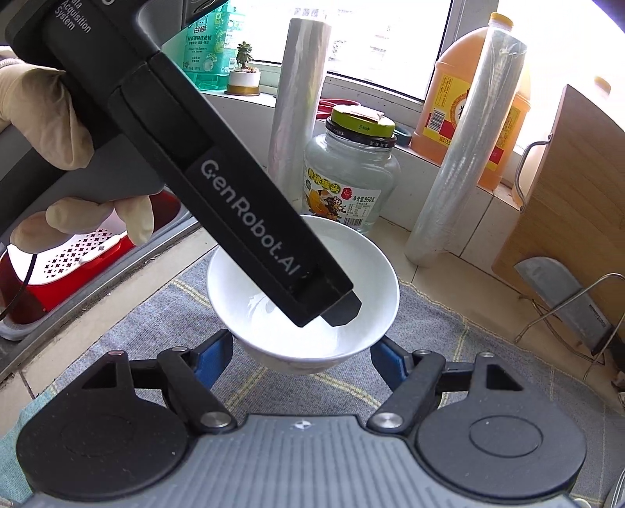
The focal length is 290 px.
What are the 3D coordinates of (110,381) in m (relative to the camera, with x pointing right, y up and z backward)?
(-0.060, -0.035, -0.071)

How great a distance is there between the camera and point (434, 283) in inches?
13.04

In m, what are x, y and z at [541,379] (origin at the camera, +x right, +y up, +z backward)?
(0.282, -0.132, -0.239)

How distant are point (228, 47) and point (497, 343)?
64.6 centimetres

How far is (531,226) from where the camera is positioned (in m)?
0.244

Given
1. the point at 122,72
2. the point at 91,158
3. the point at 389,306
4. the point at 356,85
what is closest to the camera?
the point at 122,72

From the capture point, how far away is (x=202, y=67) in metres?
0.452

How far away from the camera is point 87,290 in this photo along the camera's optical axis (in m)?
0.220

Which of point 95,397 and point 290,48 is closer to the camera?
point 95,397

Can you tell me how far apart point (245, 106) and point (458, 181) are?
35.7cm

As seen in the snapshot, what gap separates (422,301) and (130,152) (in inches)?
11.47

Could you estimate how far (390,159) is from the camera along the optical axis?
1.025 ft

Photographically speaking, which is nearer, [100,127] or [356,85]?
[100,127]

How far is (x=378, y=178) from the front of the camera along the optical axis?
0.297 metres

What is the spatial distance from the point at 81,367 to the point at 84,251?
13.5 centimetres

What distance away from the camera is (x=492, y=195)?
315mm

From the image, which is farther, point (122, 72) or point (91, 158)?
point (91, 158)

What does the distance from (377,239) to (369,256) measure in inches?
8.38

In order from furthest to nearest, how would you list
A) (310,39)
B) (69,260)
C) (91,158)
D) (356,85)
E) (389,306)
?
(356,85) → (310,39) → (69,260) → (389,306) → (91,158)

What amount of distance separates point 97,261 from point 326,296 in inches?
10.70

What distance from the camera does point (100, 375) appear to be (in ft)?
0.223

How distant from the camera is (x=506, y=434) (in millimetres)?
41

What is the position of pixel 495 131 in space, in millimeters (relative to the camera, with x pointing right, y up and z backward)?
(195, 139, -226)
